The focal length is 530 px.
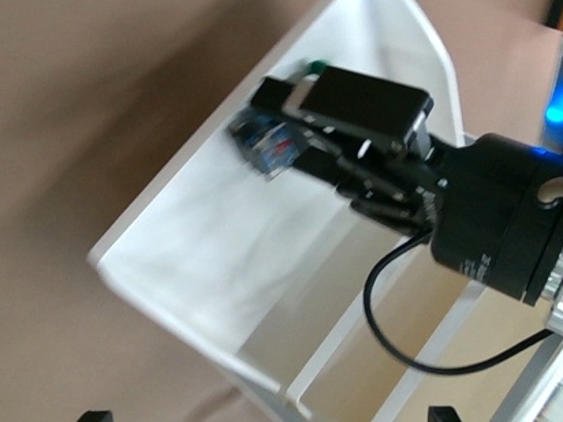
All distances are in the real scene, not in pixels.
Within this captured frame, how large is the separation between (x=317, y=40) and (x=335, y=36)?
0.061 feet

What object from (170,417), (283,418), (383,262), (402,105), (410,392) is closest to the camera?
(402,105)

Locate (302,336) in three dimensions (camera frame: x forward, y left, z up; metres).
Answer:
(0.448, -0.018, -0.107)

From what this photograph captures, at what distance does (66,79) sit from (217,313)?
0.196 metres

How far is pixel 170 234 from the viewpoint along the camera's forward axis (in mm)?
339

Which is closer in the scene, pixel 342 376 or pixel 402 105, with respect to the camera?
pixel 402 105

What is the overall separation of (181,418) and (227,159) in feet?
1.324

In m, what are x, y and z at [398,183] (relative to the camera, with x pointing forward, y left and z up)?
(0.298, -0.066, 0.015)

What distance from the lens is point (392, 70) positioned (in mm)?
406

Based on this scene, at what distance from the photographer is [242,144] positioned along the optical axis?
334 millimetres

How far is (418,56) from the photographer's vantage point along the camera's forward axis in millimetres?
391

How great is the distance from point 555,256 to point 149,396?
44.1cm

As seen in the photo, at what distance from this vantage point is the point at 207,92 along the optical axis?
1.336 ft

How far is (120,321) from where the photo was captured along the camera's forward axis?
1.532 feet

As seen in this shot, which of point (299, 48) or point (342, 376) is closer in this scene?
point (299, 48)

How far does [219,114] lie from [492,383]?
0.275m

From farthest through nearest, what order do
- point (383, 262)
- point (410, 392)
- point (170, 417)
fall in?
1. point (170, 417)
2. point (410, 392)
3. point (383, 262)

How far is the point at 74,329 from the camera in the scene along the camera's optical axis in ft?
1.421

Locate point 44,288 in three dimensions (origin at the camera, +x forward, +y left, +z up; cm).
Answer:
(39.2, 17.2, -5.7)

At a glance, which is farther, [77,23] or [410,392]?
[410,392]

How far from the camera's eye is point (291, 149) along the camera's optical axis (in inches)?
13.46

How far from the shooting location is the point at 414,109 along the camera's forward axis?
0.872 feet
